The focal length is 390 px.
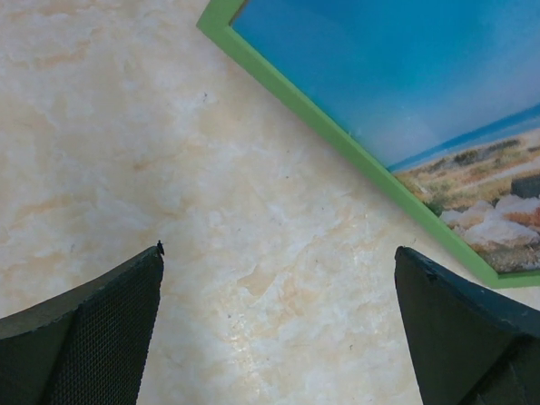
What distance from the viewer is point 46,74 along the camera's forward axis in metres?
0.395

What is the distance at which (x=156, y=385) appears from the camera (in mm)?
388

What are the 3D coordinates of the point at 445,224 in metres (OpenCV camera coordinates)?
(0.191, 0.024, 0.422)

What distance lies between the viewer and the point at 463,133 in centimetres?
31.8

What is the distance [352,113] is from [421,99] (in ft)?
0.211

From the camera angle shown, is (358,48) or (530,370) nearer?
(530,370)

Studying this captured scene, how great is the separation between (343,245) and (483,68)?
0.232 meters

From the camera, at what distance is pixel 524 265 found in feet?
1.360

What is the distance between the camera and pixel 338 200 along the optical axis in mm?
440

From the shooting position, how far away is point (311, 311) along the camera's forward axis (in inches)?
16.68

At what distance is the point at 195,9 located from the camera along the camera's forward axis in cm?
42.9

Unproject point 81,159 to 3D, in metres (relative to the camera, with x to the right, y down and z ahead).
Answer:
(-0.188, -0.043, 0.393)

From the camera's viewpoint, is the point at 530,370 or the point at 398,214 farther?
the point at 398,214

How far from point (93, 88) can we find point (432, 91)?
32.2 cm

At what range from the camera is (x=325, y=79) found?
332 mm

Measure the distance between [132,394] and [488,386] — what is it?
9.7 centimetres

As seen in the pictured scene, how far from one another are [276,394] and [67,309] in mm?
370

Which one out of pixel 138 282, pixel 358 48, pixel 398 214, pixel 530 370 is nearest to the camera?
pixel 530 370

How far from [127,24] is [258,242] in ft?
0.872

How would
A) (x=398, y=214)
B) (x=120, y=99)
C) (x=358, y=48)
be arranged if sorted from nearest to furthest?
1. (x=358, y=48)
2. (x=120, y=99)
3. (x=398, y=214)

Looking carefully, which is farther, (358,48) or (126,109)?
(126,109)

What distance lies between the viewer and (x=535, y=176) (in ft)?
1.047

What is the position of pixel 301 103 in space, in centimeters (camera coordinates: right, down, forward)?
(2.9, -9.1, 36.0)
